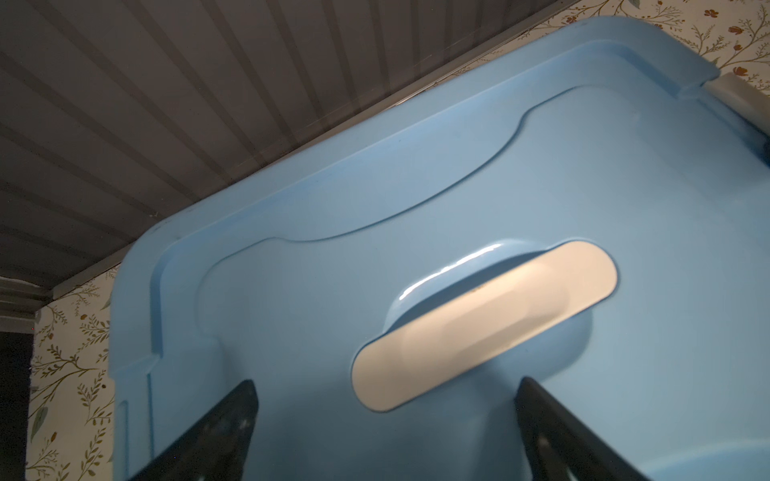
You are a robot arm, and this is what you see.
Operator: Reading the image from its top edge downward, does the pale blue plastic box lid come after the white oblong handle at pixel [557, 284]?
Robot: no
Operator: Tearing strips off a print of this image starting at its bottom, which of the white oblong handle or the pale blue plastic box lid is torn away first?
Robot: the white oblong handle
Operator: With sorted(objs, key=lambda o: -o.x), would the pale blue plastic box lid appear before or after a detection at the image's centre column?
Robot: before
